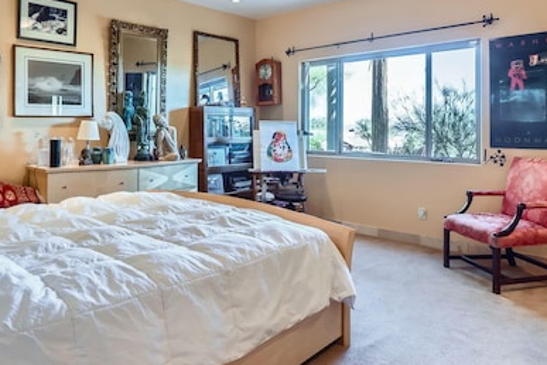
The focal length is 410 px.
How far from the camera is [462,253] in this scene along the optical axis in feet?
14.2

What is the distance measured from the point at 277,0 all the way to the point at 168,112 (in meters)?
1.89

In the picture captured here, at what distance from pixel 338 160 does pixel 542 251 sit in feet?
7.31

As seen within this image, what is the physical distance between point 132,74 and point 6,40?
1.26 meters

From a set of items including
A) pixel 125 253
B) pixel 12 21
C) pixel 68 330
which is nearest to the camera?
pixel 68 330

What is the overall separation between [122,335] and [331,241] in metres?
1.28

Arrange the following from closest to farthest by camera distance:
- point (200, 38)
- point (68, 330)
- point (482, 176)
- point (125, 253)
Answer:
point (68, 330) → point (125, 253) → point (482, 176) → point (200, 38)

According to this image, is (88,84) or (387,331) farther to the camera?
(88,84)

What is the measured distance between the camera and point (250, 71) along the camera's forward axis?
19.0 ft

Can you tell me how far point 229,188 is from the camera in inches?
203

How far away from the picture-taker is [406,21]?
14.6ft

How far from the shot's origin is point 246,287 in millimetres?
1733

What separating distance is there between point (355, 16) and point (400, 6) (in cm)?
55

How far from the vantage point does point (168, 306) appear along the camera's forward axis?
1.45m

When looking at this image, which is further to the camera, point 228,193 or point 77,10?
point 228,193

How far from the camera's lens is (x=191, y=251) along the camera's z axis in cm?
175

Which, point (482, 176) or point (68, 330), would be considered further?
point (482, 176)

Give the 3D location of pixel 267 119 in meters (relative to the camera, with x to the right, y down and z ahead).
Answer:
(-0.09, -0.92, 5.92)

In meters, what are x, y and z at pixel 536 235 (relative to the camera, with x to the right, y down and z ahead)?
(2.00, 0.38, 3.38)

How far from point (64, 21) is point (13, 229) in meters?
2.69

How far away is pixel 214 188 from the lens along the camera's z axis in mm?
4977

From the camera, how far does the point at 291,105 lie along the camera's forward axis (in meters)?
5.62

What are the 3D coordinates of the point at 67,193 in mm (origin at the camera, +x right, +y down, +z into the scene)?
(-1785, 83, 3496)
